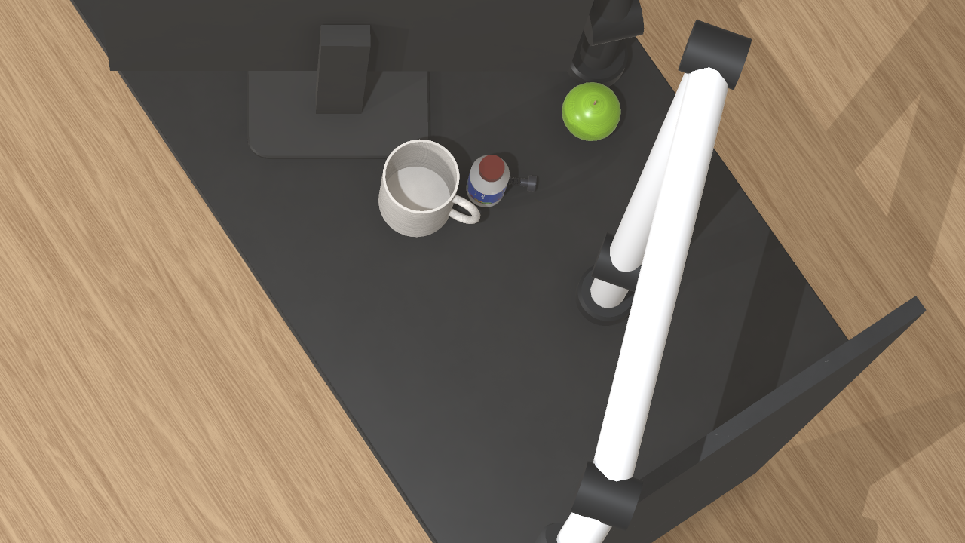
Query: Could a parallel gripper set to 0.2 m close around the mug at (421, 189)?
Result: yes
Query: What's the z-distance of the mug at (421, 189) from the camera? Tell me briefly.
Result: 3.5 m, roughly.
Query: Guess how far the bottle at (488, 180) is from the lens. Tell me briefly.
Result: About 3.5 m from the camera.
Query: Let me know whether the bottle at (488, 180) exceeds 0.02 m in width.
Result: yes
